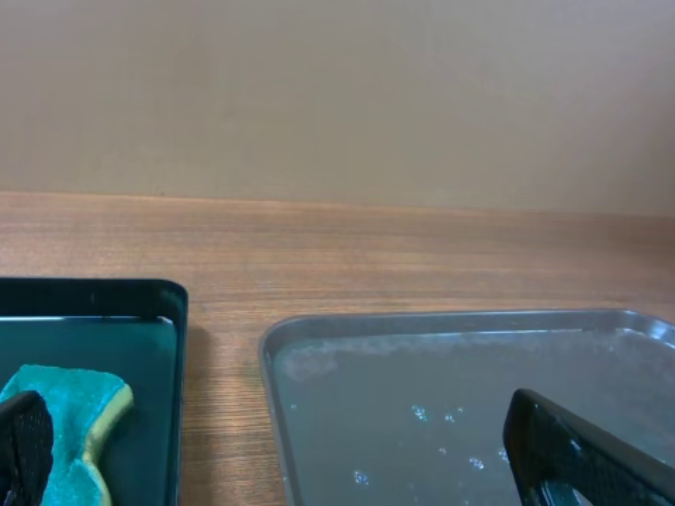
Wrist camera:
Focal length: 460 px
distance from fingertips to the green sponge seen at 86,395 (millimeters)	214
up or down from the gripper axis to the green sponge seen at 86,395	down
